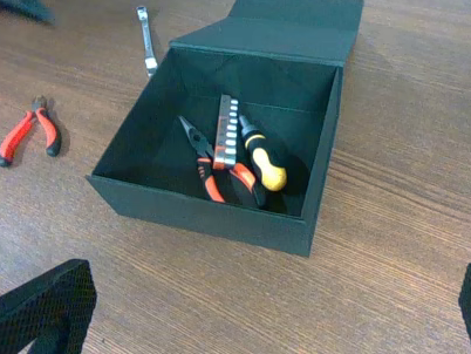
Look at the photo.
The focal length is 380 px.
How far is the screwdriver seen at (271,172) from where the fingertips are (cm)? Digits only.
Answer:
29.1
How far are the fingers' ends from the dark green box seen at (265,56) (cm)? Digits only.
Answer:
34.2
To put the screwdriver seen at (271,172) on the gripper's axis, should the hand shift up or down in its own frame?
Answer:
down
